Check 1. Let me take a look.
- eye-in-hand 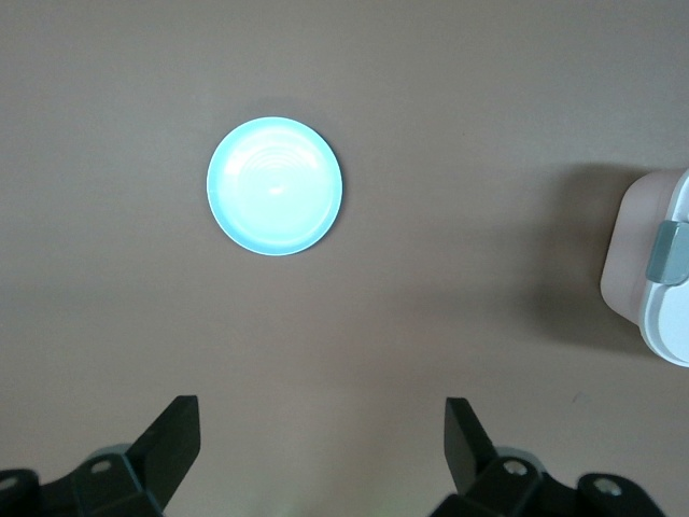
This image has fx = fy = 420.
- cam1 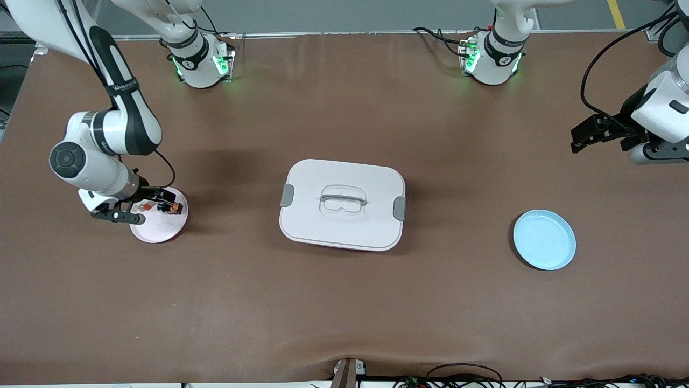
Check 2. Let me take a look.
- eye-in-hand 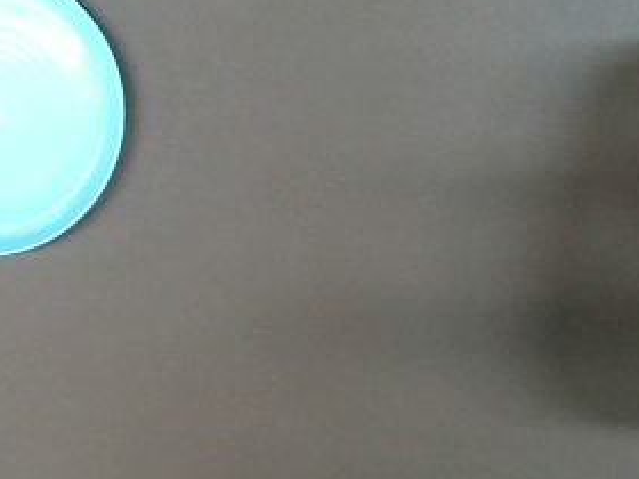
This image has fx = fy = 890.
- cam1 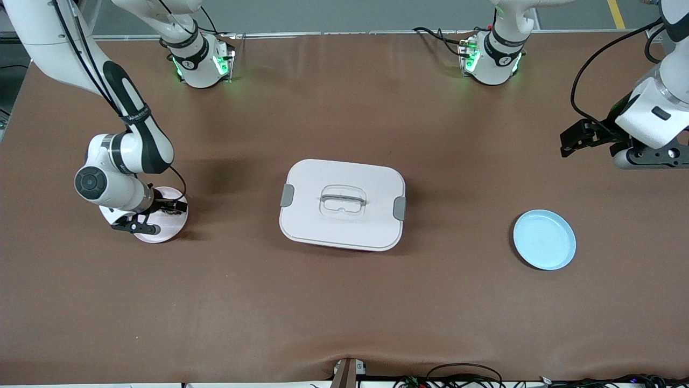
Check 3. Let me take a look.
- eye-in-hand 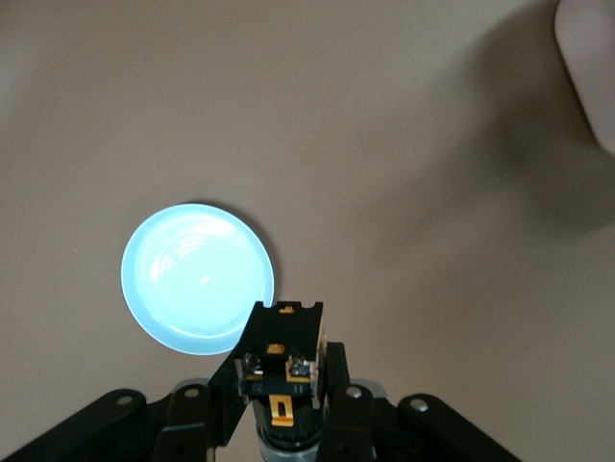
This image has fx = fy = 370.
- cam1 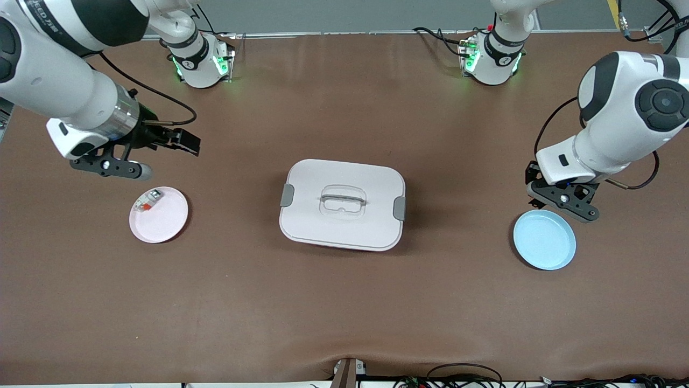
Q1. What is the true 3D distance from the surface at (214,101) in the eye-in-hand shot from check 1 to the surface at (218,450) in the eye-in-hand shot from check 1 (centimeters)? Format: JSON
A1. {"value_cm": 52.7}

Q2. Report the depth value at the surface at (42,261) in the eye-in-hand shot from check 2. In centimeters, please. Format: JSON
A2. {"value_cm": 56.8}

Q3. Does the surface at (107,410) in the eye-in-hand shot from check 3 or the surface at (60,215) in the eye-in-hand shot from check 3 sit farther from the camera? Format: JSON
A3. {"value": "surface at (60,215) in the eye-in-hand shot from check 3"}

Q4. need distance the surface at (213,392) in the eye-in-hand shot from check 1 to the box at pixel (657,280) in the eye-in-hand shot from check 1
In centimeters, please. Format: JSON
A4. {"value_cm": 59.8}

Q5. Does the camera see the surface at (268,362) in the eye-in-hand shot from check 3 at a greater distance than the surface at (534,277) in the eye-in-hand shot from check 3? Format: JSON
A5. {"value": false}

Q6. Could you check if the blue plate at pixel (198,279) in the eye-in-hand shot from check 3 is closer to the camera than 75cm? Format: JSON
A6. {"value": true}

